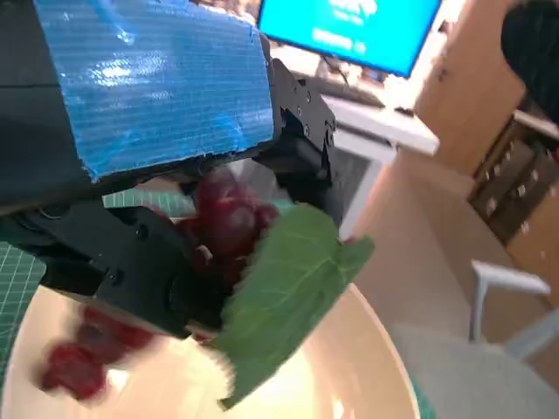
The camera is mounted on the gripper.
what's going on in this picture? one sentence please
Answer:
a black gripper with blue tape on it is holding a bunch of red grapes with a green leaf over a cream-colored dish, with a lit screen, a chair and some drawers in the background.
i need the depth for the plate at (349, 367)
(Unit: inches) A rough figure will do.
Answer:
Approx. 11in.
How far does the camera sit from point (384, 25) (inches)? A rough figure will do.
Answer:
Approx. 47in.
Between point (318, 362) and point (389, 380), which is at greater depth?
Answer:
Point (318, 362).
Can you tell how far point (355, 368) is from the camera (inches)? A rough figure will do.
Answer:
Approx. 10in.
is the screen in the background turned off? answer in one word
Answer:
no
